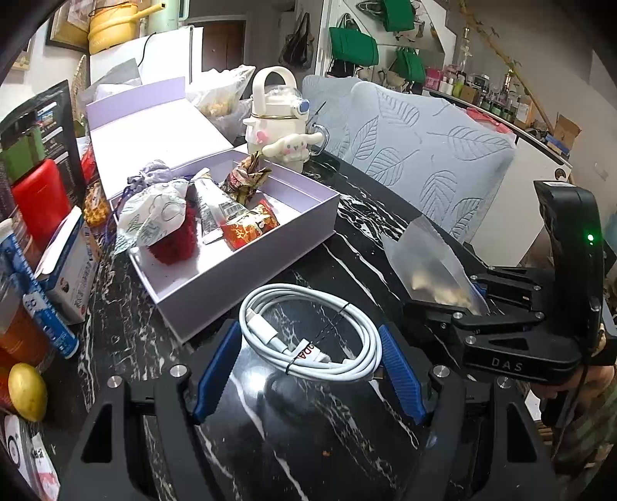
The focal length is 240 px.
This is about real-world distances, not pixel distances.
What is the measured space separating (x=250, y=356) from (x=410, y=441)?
151 millimetres

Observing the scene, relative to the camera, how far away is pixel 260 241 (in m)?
0.197

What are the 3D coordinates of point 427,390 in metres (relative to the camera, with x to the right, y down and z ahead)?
(0.041, 0.045, 0.065)

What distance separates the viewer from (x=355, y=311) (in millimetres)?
121

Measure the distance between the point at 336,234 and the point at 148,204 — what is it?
0.222 m

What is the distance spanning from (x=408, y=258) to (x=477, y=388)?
0.103 m

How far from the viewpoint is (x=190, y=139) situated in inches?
12.87

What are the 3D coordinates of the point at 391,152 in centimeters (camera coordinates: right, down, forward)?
(20.4, -26.2, 50.6)

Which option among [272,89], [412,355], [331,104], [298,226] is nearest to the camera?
[412,355]

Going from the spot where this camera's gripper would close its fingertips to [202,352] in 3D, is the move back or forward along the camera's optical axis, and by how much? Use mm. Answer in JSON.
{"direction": "back", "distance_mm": 46}

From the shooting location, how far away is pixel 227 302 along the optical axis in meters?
0.203

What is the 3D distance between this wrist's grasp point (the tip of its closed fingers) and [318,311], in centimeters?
8.9

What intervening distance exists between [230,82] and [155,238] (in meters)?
0.436

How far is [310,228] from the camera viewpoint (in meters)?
0.251

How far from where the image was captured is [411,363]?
0.079 metres

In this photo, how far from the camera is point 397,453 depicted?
126 millimetres

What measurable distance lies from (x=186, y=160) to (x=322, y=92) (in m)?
0.791

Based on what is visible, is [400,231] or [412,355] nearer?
[412,355]

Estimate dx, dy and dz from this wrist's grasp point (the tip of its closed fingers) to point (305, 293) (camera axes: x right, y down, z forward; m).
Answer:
(-0.001, -0.017, 0.001)

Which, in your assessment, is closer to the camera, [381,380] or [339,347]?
[381,380]

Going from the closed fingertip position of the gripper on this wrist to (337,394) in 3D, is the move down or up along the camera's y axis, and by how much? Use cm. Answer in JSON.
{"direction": "down", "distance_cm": 7.0}

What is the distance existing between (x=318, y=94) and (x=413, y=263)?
0.977 m

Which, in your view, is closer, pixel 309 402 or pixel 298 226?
pixel 309 402

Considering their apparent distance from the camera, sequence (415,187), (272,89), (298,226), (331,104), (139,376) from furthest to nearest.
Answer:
(331,104)
(415,187)
(272,89)
(298,226)
(139,376)

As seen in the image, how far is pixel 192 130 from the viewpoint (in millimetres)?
337

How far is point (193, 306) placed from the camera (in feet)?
0.559

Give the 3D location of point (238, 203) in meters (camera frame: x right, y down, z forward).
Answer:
(-0.091, -0.076, 0.299)
